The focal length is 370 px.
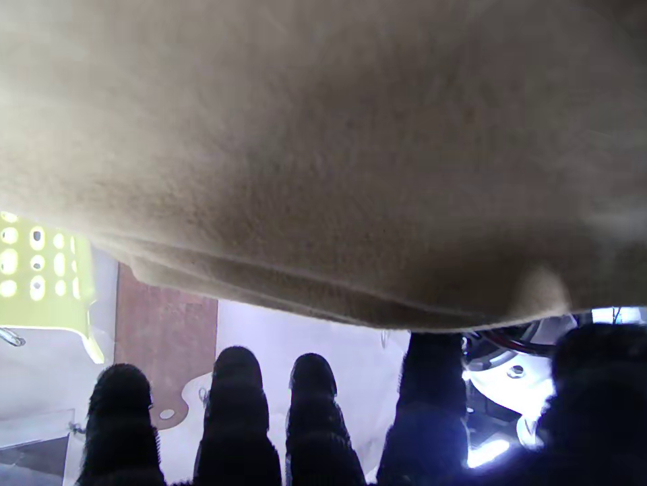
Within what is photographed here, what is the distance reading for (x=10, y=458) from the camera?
0.411 meters

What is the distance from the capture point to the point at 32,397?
17.12 inches

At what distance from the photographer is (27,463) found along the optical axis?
0.420 metres

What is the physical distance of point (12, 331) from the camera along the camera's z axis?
0.431 metres

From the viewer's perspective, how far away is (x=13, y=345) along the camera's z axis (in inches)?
16.91

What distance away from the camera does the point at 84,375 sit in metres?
0.476

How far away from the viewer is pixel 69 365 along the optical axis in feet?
1.530
